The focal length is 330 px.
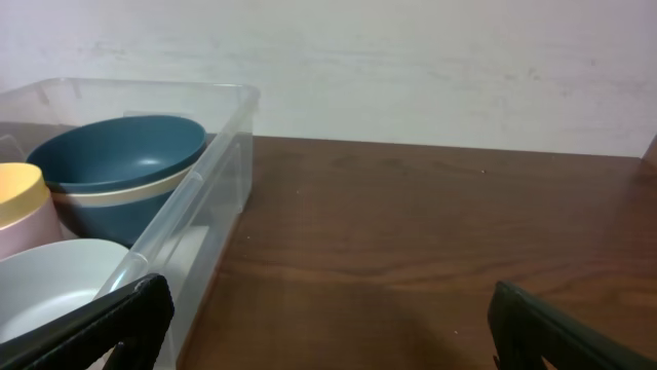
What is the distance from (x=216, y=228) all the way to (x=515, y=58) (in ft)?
1.730

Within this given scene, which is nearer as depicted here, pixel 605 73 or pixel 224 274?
pixel 224 274

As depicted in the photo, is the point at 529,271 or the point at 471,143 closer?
the point at 529,271

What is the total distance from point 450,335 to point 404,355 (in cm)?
4.5

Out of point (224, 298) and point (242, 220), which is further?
point (242, 220)

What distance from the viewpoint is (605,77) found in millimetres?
541

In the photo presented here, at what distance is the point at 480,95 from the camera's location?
567 mm

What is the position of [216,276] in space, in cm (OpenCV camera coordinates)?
(-10.6, 9.1, 32.3)

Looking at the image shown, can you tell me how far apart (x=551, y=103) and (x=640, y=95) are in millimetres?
137

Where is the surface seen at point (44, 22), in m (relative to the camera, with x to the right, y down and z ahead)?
(-0.465, -0.267, 0.547)

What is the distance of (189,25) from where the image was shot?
536mm

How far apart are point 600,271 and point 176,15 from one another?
66.5cm

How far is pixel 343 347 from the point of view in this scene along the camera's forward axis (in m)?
0.263

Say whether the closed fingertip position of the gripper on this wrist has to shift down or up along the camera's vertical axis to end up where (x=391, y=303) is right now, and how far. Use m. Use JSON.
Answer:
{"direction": "down", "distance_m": 0.074}

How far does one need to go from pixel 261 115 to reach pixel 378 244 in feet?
1.159

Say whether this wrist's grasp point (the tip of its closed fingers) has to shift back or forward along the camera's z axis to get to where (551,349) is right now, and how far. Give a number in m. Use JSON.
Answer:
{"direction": "back", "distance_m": 0.025}

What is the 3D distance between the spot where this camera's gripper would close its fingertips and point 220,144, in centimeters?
20.1

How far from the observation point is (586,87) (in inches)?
21.65

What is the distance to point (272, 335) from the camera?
10.69 inches

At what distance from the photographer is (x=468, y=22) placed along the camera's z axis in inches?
20.19

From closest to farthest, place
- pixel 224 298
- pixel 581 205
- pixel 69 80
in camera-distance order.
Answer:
pixel 224 298, pixel 69 80, pixel 581 205

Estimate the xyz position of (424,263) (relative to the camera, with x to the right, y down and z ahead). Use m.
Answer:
(0.104, 0.084, 0.348)

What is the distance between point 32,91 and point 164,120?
0.482 feet

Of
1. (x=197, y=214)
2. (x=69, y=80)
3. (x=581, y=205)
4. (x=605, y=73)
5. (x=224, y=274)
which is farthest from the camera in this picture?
(x=605, y=73)

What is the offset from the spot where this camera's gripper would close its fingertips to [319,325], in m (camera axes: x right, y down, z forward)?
(-0.005, 0.085, 0.186)

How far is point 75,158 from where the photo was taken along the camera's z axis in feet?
1.188

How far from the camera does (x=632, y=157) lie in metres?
0.598
